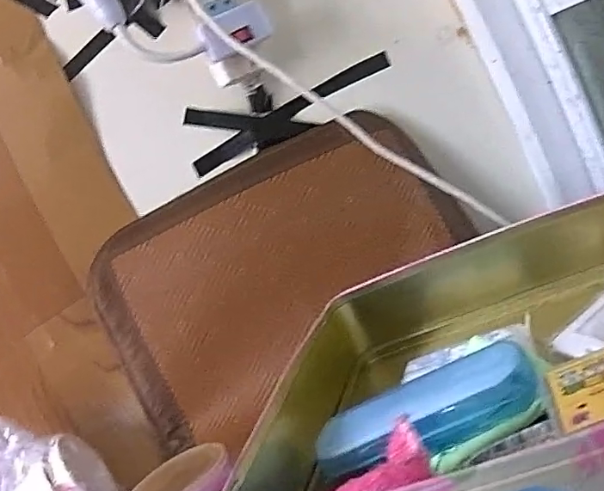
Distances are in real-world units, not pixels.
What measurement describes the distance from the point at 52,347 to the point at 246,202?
25.3cm

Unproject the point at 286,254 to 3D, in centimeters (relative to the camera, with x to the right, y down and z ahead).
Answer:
(-1.5, 0.9, 61.4)

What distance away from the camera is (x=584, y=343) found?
35.0 centimetres

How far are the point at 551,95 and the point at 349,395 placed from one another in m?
0.406

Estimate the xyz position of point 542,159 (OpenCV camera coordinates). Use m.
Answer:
(0.260, -0.101, 0.666)

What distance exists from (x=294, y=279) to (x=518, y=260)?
218 millimetres

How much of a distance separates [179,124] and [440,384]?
1.318 feet

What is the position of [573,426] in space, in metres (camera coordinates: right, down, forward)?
(0.119, 0.078, 0.254)

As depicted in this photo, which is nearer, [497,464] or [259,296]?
[497,464]

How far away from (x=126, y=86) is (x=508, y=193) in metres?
0.429

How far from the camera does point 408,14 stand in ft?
2.181

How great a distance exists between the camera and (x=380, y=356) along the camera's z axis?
52.7 cm

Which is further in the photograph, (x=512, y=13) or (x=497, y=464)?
(x=512, y=13)

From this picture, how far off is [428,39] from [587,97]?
0.181m

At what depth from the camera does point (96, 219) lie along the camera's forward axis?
0.628 meters

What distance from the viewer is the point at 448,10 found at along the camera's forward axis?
0.670 metres

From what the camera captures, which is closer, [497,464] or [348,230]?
[497,464]

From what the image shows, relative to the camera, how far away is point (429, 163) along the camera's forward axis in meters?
0.677

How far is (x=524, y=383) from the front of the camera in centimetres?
32.7

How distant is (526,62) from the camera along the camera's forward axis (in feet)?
2.109

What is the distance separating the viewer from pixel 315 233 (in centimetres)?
61.8
